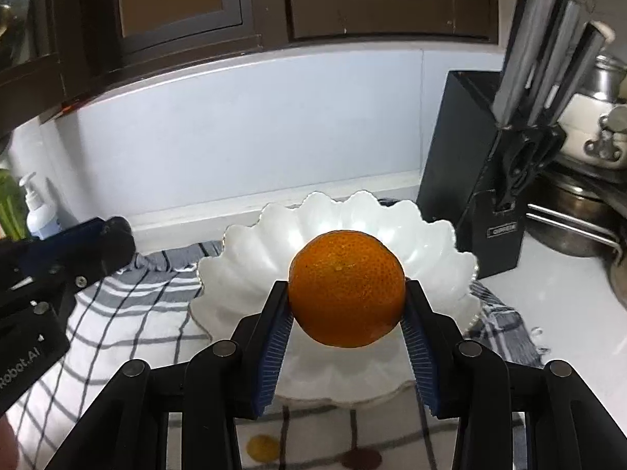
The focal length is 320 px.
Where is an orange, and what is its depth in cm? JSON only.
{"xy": [345, 286], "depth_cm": 10.4}
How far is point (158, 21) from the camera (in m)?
0.413
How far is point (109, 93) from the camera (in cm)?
34.8
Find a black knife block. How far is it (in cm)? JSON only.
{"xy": [463, 175], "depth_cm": 32.3}
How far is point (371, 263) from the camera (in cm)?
10.8
